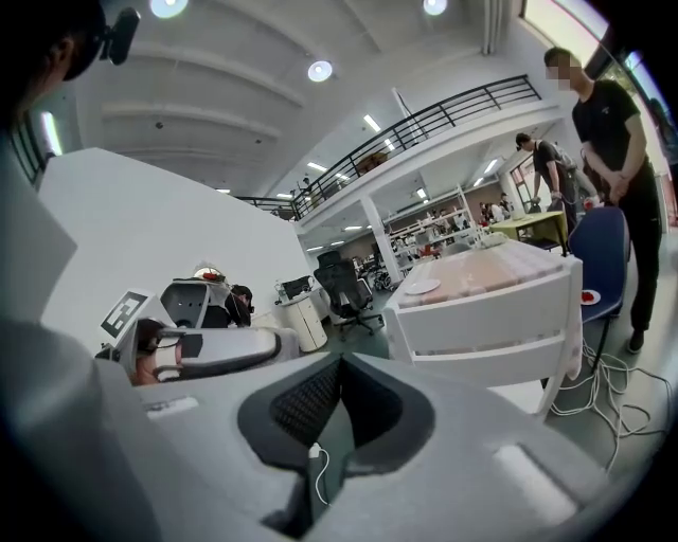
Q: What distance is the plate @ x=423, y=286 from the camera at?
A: 2.1 ft.
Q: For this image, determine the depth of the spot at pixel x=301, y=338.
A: 6.5 ft.
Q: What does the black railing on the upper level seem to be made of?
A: The railing seems to be made of metal.
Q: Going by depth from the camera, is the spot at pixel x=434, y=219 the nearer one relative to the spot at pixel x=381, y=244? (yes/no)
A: Yes.
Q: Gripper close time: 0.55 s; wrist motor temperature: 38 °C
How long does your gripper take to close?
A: 0.55 s
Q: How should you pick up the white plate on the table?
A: Grip it gently by the rim.
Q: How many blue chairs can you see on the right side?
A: There is one blue chair.
